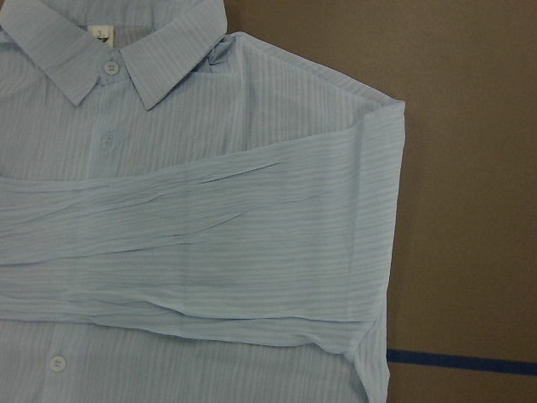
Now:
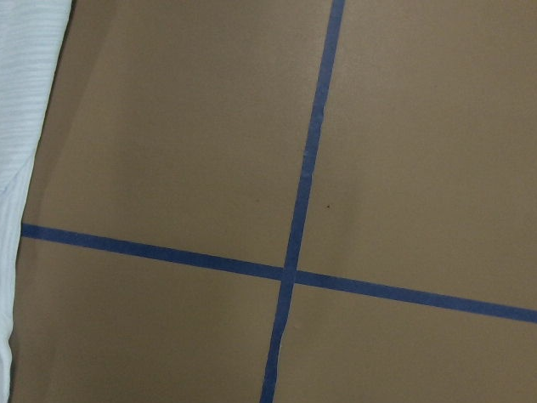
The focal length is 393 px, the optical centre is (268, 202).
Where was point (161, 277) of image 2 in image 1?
[516, 390]
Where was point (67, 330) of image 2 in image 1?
out of view
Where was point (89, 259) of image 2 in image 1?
[447, 378]
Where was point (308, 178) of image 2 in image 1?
out of view
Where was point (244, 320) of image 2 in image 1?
out of view
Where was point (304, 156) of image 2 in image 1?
out of view
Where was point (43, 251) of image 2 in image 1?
[404, 373]
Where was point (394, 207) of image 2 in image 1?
out of view
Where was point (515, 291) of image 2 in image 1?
out of view
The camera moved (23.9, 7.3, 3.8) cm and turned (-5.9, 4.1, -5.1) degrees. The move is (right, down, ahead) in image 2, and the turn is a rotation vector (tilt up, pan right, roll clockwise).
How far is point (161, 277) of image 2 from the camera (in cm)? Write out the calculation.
Match in image 1: (516, 390)
Lens distortion: small
Without the rotation = (516, 390) rotated by (5.9, -4.1, 5.1) degrees = (454, 354)
Shift in x = 454 − 161 = 293 px
Pixels from centre = 454 − 268 = 186 px
Depth = (focal length × move right − pixels from centre × move ahead) ÷ shift = (393 × 23.9 − 186 × 3.8) ÷ 293 = (9392.7 − 706.8) ÷ 293 = 8685.9 ÷ 293 = 29.6 cm
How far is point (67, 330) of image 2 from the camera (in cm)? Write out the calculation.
Match in image 1: out of view, so can't triangulate
Estimated depth ≈ 28.7 cm
